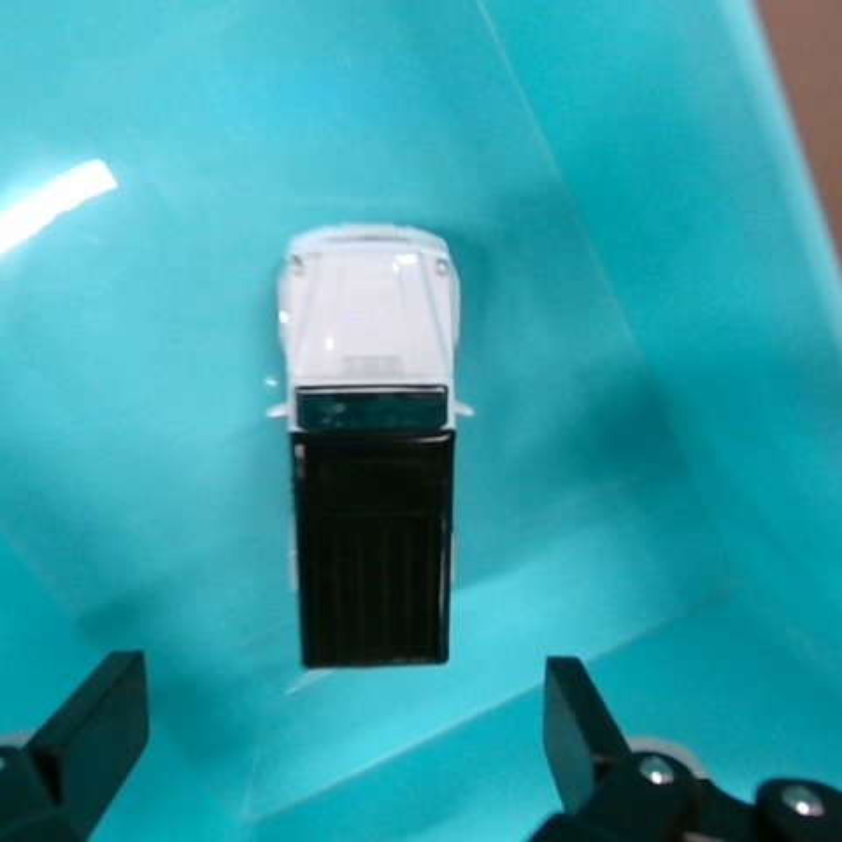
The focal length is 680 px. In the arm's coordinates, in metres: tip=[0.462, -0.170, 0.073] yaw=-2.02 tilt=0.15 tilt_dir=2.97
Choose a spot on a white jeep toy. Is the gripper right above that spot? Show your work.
White jeep toy: pixel (369, 474)
Where the gripper would land: (353, 619)
Error right in the image ≈ 0.006 m
Error up in the image ≈ 0.042 m
Image right, in the arm's axes = (cos(yaw), sin(yaw)) = (cos(-2.02), sin(-2.02)) = (-0.434, -0.901)
Image up, in the arm's axes = (-sin(yaw), cos(yaw)) = (0.901, -0.434)
Move = error right × image right + error up × image up = 0.006 × (-0.434, -0.901) + 0.042 × (0.901, -0.434) = (0.035, -0.024) m
Target = tip + move = (0.462, -0.170) + (0.035, -0.024) = (0.497, -0.194) m
Length of the move = √(0.035² + (-0.024)²) = 0.042 m
Lined up (within 0.02 m)? 0.042 ≥ 0.02, so no
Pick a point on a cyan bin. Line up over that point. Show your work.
Cyan bin: pixel (674, 353)
Where the gripper would land: (353, 619)
Error right in the image ≈ 0.096 m
Error up in the image ≈ 0.067 m
Image right, in the arm's axes = (cos(yaw), sin(yaw)) = (cos(-2.02), sin(-2.02)) = (-0.434, -0.901)
Image up, in the arm's axes = (-sin(yaw), cos(yaw)) = (0.901, -0.434)
Move = error right × image right + error up × image up = 0.096 × (-0.434, -0.901) + 0.067 × (0.901, -0.434) = (0.019, -0.116) m
Target = tip + move = (0.462, -0.170) + (0.019, -0.116) = (0.481, -0.286) m
Length of the move = √(0.019² + (-0.116)²) = 0.118 m
Lined up to begin with (within 0.02 m)? 0.118 ≥ 0.02, so no
